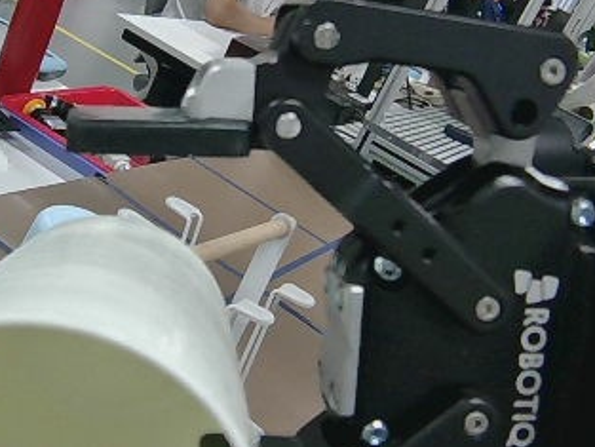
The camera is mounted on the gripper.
> Is the spot at pixel 289,415 less than 2 m from the camera? Format: JSON
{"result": true}
> Is the spot at pixel 94,92 less than 0.76 m from the camera? Format: JSON
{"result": false}
> Is the spot at pixel 139,406 less than 0.3 m from the camera? Format: JSON
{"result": true}
> Is the spot at pixel 80,94 less than 3 m from the camera? Format: JSON
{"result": true}
> Is the spot at pixel 10,387 less than 0.08 m from the camera? Format: JSON
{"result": false}
> Is the spot at pixel 350,48 less than 0.08 m from the camera? Format: JSON
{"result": false}
